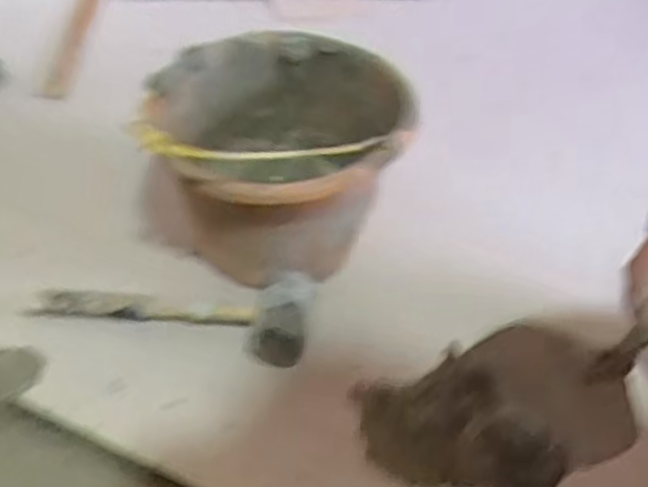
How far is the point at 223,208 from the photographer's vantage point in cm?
59.6

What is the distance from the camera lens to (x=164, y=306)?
0.677 metres

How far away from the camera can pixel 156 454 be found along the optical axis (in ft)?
1.920

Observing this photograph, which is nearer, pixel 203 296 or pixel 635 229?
pixel 203 296

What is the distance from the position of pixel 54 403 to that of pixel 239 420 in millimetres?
177

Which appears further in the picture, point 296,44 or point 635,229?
point 635,229

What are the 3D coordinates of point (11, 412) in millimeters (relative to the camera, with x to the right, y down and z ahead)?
(-291, 158, 597)

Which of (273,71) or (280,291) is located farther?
(273,71)

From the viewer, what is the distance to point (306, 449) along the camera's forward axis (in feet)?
1.964

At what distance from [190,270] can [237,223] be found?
132 millimetres

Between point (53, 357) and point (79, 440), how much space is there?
0.319 feet

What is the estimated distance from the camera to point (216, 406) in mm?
626

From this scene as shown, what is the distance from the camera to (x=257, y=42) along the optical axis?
72.3 cm

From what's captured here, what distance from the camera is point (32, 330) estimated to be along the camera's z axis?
65.7 centimetres

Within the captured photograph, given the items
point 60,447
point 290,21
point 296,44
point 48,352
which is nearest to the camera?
point 60,447

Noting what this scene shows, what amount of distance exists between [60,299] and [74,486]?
0.644ft

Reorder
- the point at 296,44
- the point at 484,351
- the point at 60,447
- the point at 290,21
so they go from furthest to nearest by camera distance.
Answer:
the point at 290,21
the point at 296,44
the point at 60,447
the point at 484,351

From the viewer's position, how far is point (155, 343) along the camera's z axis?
66.8cm

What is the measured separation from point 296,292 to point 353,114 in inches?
9.50

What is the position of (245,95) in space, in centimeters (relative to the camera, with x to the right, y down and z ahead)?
(-9.3, -17.5, 78.0)

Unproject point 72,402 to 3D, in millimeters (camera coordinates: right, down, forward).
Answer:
(-238, 150, 613)

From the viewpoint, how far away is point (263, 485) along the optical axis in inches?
22.50

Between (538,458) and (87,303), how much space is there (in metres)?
0.493
